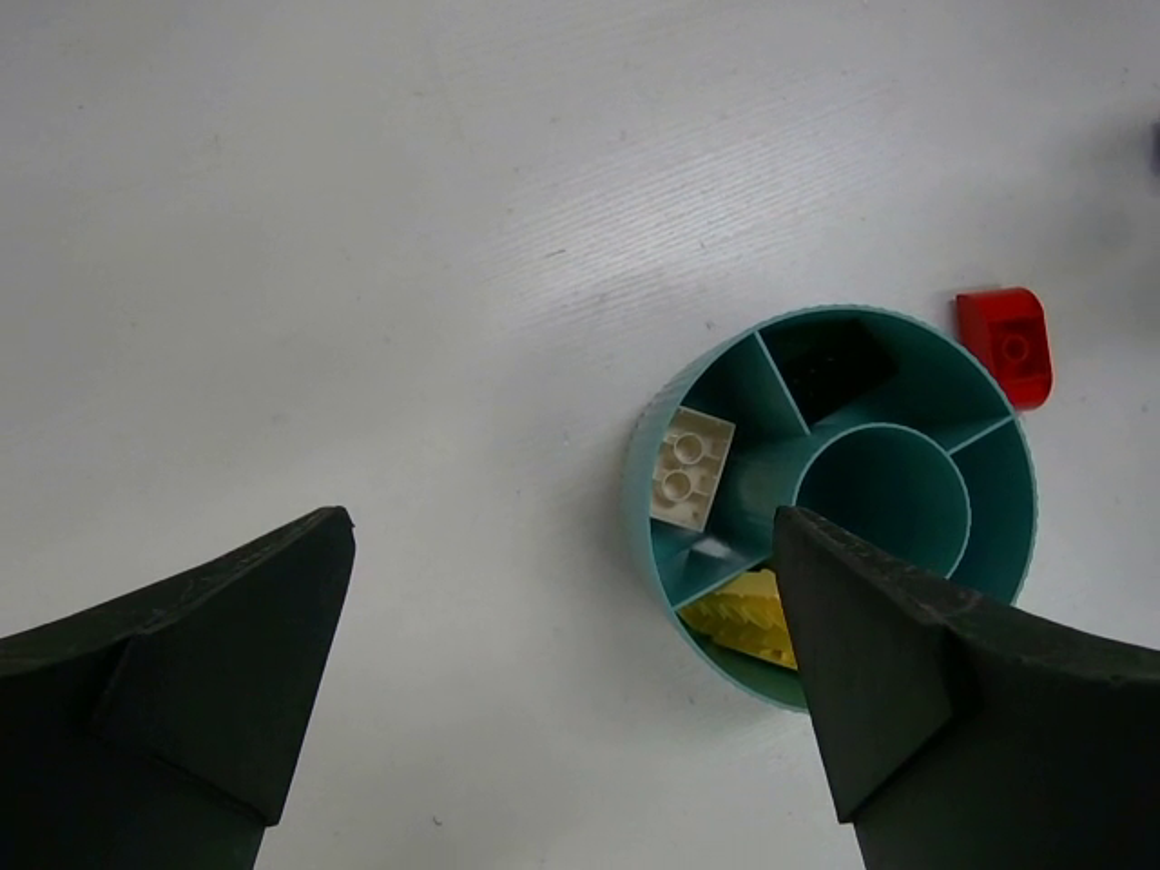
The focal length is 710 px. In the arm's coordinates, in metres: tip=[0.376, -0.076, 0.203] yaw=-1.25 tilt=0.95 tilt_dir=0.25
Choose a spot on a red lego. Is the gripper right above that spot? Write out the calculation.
Red lego: pixel (1001, 321)
Going straight down, the gripper lands at: (539, 502)
Error right in the image ~ 0.221 m
Error up in the image ~ 0.085 m
Image right, in the arm's axes = (cos(yaw), sin(yaw)) = (cos(-1.25), sin(-1.25)) = (0.315, -0.949)
Image up, in the arm's axes = (-sin(yaw), cos(yaw)) = (0.949, 0.315)
Move = error right * image right + error up * image up = 0.221 * (0.315, -0.949) + 0.085 * (0.949, 0.315) = (0.150, -0.183) m
Goal = tip + move = (0.376, -0.076) + (0.150, -0.183) = (0.526, -0.259) m
Distance to move = sqrt(0.150**2 + (-0.183)**2) = 0.237 m
Lined up (within 0.02 m)? 0.237 >= 0.02, so no
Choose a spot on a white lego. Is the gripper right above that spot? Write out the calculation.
White lego: pixel (691, 461)
Going straight down, the gripper lands at: (539, 502)
Error right in the image ~ 0.062 m
Error up in the image ~ 0.017 m
Image right, in the arm's axes = (cos(yaw), sin(yaw)) = (cos(-1.25), sin(-1.25)) = (0.315, -0.949)
Image up, in the arm's axes = (-sin(yaw), cos(yaw)) = (0.949, 0.315)
Move = error right * image right + error up * image up = 0.062 * (0.315, -0.949) + 0.017 * (0.949, 0.315) = (0.036, -0.053) m
Goal = tip + move = (0.376, -0.076) + (0.036, -0.053) = (0.412, -0.129) m
Distance to move = sqrt(0.036**2 + (-0.053)**2) = 0.064 m
Lined up (within 0.02 m)? 0.064 >= 0.02, so no
